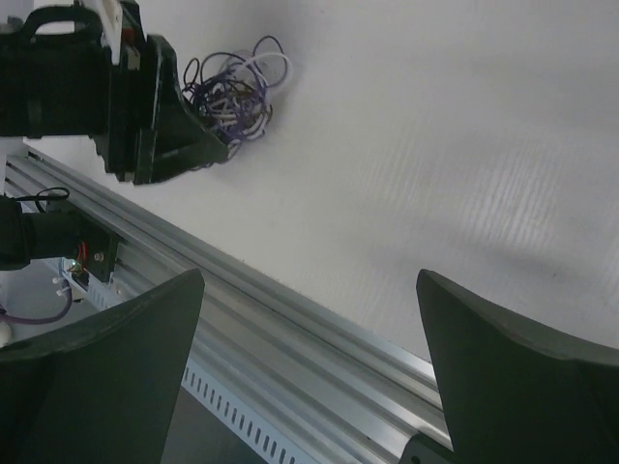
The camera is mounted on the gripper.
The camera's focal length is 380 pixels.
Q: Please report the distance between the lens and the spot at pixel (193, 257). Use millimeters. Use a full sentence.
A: Looking through the camera, the spot at pixel (193, 257) is about 398 mm away.
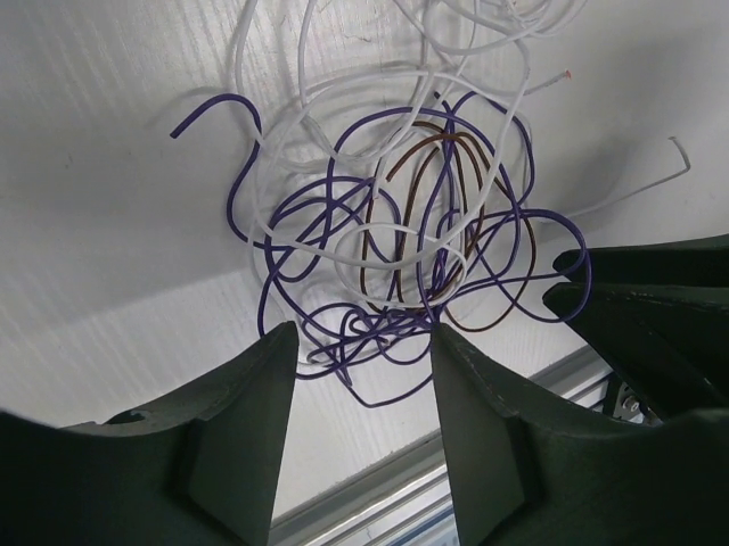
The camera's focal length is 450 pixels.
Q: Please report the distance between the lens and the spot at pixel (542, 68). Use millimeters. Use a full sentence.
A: Looking through the camera, the spot at pixel (542, 68) is about 189 mm away.
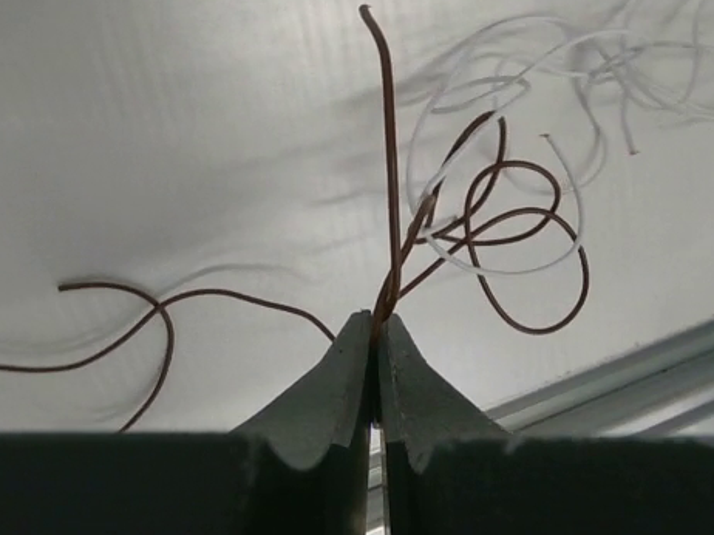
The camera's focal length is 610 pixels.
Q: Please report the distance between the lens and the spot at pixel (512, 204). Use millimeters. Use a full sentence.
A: Looking through the camera, the spot at pixel (512, 204) is about 227 mm away.
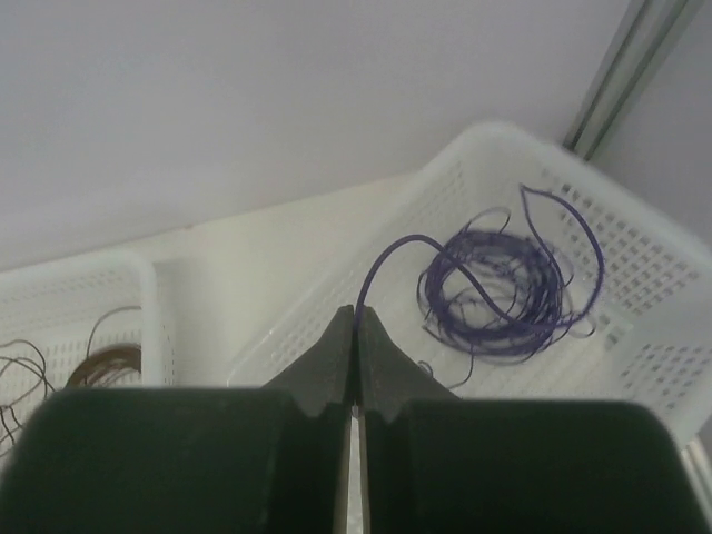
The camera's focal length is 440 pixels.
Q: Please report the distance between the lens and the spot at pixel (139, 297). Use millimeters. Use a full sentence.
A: Looking through the camera, the spot at pixel (139, 297) is about 459 mm away.
